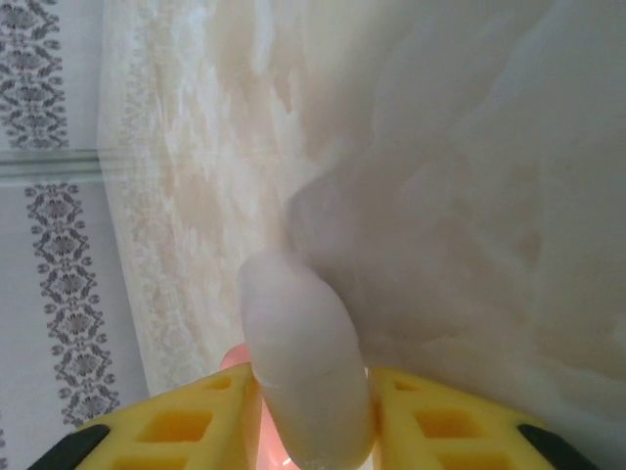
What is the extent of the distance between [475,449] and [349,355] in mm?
32

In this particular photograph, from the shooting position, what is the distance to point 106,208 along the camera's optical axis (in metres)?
0.62

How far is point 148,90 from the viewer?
0.860 ft

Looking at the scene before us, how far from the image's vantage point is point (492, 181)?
68mm

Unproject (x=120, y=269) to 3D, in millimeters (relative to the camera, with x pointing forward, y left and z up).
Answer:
(608, 306, -49)

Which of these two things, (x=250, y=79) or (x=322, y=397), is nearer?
(x=322, y=397)

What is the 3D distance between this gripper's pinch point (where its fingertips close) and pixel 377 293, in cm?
2.7

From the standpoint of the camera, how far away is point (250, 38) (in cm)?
13.2

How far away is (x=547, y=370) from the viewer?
2.55 inches

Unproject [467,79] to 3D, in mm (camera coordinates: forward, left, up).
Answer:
(69, -28, 29)

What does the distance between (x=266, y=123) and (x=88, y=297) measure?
22.21 inches

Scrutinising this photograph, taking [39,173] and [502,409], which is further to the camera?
[39,173]

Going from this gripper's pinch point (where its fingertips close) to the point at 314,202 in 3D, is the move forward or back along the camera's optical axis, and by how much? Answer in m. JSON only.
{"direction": "forward", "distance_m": 0.022}

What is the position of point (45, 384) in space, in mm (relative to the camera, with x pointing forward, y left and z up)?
(523, 368, -199)

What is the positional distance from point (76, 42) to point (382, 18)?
438 mm

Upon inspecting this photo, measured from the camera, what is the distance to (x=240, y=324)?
0.18 meters

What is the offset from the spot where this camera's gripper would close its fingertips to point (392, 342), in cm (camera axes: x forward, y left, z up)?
(0.3, -1.9, 1.0)

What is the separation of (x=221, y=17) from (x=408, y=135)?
0.11 metres

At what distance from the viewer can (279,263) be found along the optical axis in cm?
10.6

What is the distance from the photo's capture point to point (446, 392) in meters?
0.07

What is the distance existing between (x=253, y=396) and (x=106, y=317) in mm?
581

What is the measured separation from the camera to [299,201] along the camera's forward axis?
122 mm

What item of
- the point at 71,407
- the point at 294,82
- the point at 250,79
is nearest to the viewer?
the point at 294,82

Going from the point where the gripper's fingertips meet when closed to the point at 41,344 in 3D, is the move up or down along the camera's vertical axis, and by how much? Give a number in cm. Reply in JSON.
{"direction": "down", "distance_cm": 11.2}

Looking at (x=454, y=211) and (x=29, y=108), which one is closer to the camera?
(x=454, y=211)

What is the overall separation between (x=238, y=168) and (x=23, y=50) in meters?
0.39

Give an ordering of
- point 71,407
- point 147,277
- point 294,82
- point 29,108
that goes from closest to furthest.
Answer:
point 294,82, point 147,277, point 29,108, point 71,407
